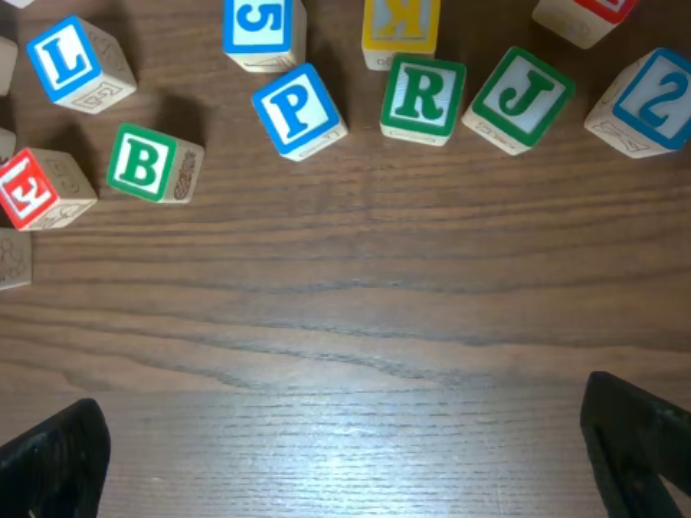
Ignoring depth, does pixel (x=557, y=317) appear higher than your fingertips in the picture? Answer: Yes.
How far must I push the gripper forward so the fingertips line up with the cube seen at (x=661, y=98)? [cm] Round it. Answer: 11 centimetres ahead.
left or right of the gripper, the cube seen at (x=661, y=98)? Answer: Confirmed: right.
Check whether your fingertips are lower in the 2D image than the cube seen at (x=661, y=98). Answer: Yes.
